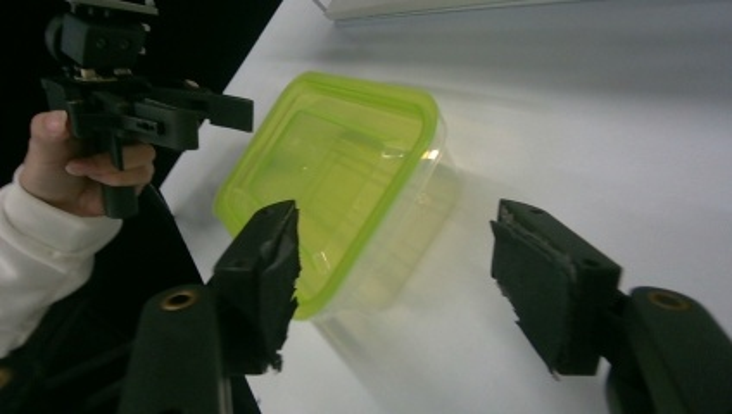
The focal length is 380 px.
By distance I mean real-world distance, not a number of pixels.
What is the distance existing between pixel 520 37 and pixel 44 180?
0.353m

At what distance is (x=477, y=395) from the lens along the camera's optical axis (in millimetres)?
143

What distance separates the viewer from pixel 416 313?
17.5 centimetres

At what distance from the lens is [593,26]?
0.577ft

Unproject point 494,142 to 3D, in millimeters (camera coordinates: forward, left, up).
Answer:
(186, -64, 32)

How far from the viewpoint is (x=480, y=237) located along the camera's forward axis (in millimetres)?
170

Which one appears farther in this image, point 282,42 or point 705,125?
point 282,42

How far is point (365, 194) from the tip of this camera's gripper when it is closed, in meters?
0.119

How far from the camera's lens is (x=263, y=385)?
0.723ft

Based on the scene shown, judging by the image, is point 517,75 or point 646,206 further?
point 517,75

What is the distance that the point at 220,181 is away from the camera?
384 mm

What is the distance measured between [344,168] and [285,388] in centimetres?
13.8

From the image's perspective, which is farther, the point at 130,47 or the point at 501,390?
the point at 130,47

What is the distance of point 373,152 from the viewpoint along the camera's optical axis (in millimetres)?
240

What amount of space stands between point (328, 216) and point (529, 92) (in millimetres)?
135

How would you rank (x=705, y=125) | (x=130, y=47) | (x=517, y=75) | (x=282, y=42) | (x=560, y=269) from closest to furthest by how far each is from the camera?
(x=560, y=269), (x=705, y=125), (x=517, y=75), (x=130, y=47), (x=282, y=42)

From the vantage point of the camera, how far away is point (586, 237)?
0.463 feet

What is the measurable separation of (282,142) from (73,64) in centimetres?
16.9

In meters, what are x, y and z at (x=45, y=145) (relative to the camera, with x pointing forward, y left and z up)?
(0.264, 0.227, 0.043)

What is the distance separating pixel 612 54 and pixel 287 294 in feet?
0.564

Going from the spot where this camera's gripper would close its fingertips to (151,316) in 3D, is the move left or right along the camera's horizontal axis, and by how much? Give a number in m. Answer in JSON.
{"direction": "left", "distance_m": 0.045}

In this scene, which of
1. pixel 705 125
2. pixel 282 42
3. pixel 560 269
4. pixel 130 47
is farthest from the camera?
pixel 282 42

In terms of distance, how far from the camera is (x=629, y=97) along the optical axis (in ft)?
0.497

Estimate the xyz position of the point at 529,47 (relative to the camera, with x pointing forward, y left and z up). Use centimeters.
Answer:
(19.6, -8.6, 8.4)

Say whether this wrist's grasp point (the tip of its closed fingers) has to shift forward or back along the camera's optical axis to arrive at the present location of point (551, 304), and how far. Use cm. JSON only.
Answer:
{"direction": "back", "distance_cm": 3.6}

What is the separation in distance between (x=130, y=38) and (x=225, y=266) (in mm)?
300

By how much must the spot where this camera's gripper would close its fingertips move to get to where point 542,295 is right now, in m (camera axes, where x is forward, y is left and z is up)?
(-0.032, -0.029, -0.013)
